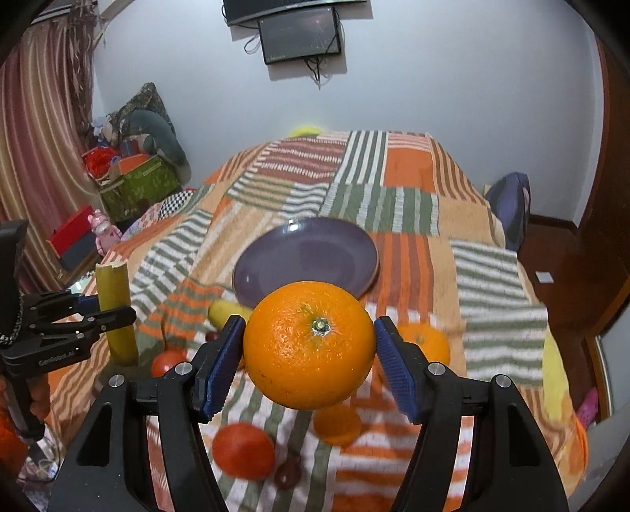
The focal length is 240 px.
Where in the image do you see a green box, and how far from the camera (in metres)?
(140, 185), 1.185 metres

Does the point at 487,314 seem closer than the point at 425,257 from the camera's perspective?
Yes

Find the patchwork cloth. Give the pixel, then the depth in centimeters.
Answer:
(398,220), 40.6 centimeters

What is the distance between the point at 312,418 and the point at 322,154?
0.55 m

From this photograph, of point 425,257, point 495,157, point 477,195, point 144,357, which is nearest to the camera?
point 144,357

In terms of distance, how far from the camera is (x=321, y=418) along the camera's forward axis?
0.499 feet

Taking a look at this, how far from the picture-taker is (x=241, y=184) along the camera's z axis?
48.2 centimetres

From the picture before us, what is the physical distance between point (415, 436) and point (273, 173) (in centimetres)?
52.5

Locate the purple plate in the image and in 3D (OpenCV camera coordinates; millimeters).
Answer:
(276,256), at (-44, -7, 343)

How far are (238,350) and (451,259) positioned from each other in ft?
0.96

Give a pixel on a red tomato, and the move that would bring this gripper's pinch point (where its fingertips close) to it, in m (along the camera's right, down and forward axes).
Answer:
[242,451], offset (-0.046, 0.096, -0.003)

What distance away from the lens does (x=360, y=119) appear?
1113 mm

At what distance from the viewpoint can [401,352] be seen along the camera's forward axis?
0.08m

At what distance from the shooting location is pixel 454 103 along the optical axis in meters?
0.90

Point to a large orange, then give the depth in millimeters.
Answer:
[308, 344], 91 millimeters

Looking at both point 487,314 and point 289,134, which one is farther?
point 289,134

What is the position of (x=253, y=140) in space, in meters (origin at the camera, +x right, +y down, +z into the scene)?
(-0.326, -0.719, 1.304)

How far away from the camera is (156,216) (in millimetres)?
901

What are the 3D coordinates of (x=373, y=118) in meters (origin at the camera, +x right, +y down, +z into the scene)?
(0.345, -0.753, 1.093)

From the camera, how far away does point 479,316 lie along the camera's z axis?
0.21 metres

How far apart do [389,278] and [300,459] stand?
21.5cm

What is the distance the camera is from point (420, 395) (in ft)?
0.20

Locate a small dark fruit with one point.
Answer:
(287, 477)
